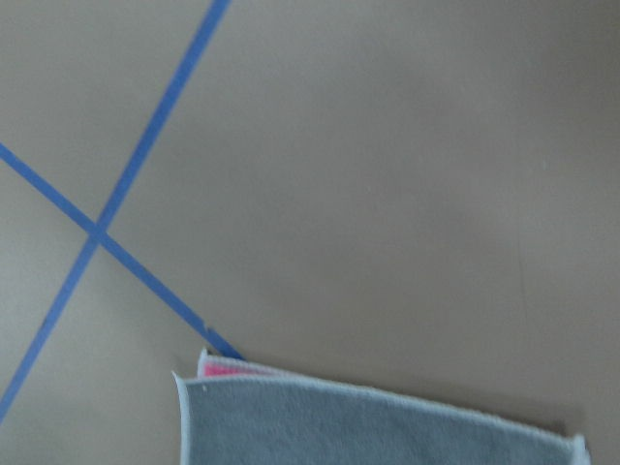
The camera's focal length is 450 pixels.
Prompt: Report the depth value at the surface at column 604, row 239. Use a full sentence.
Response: The z-distance from the camera to the surface at column 604, row 239 is 23 centimeters.

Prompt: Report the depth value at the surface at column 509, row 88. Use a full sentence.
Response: The z-distance from the camera to the surface at column 509, row 88 is 23 centimeters.

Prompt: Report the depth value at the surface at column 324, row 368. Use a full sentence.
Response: The z-distance from the camera to the surface at column 324, row 368 is 29 centimeters.

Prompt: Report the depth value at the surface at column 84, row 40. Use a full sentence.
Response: The z-distance from the camera to the surface at column 84, row 40 is 30 centimeters.

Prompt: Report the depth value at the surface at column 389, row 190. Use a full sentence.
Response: The z-distance from the camera to the surface at column 389, row 190 is 26 centimeters.

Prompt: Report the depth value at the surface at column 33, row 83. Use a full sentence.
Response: The z-distance from the camera to the surface at column 33, row 83 is 32 centimeters.

